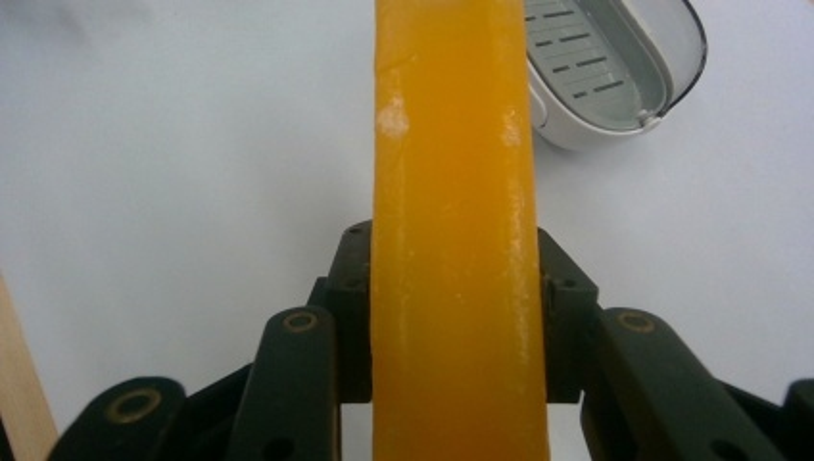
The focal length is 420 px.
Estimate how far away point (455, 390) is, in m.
0.071
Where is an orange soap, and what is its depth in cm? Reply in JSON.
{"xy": [455, 321], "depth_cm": 7.3}
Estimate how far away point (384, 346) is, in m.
0.075
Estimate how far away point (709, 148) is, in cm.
24.5
